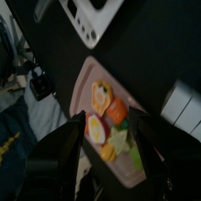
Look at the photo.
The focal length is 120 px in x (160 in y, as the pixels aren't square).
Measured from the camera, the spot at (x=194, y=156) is 7.1 cm away.
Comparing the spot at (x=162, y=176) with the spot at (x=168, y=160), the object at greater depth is the spot at (x=162, y=176).
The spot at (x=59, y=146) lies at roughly 7.8 cm from the camera.
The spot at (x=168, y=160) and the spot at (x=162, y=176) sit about 3.4 cm from each other.
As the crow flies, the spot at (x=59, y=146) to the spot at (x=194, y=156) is 8.1 cm.
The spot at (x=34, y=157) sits 7.1 cm from the camera.
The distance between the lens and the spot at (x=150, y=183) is 10.1 cm.
